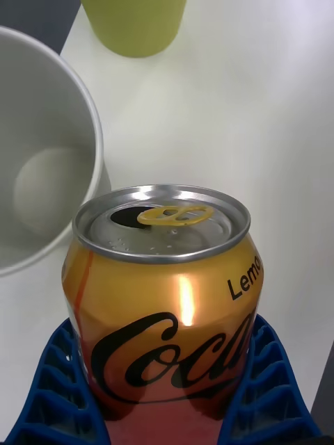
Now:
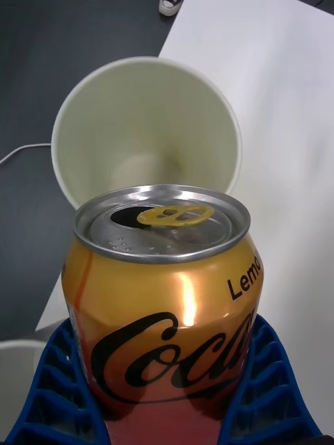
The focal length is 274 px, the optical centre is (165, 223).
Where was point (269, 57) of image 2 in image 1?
out of view
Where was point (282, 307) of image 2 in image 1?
[284, 137]
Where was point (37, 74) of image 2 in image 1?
out of view
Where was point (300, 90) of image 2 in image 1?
out of view
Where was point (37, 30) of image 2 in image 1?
out of view
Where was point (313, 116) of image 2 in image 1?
out of view
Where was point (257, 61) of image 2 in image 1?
out of view
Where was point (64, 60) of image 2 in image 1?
out of view
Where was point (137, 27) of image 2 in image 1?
out of view
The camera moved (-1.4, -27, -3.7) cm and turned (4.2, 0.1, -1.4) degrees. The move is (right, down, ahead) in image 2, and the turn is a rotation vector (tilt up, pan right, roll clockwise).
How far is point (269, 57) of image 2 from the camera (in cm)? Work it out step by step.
Same point in image 1: out of view, so can't triangulate
Estimated depth ≈ 59.2 cm
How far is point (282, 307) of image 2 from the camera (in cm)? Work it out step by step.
Same point in image 1: (284, 137)
Lens distortion: small
With the camera's turn undone = (284, 137) rotated by (-4.2, -0.1, 1.4) degrees = (283, 161)
Shift in y = 161 - 307 = -146 px
Pixels from centre = 161 - 223 = -62 px
Depth = (focal length * move down - pixels from centre * move ahead) / shift = (274 * (-27) - (-62) * (-3.7)) / (-146) = (-7398 - 229.4) / (-146) = -7627.4 / (-146) = 52.2 cm
